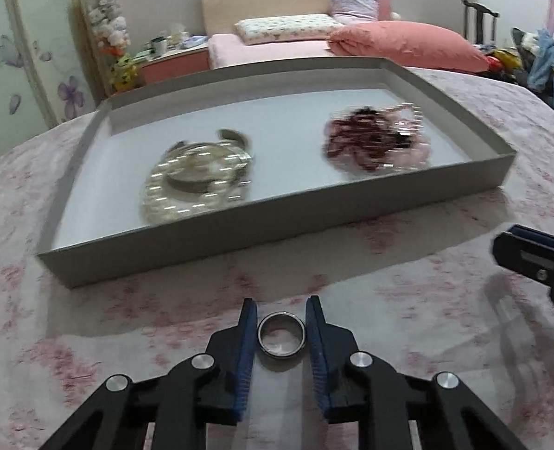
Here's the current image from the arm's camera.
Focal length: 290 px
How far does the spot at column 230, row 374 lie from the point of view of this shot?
0.074 metres.
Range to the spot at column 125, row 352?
0.114 metres.
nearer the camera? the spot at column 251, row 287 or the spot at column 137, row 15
The spot at column 251, row 287.
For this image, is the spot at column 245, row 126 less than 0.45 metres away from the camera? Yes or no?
Yes.
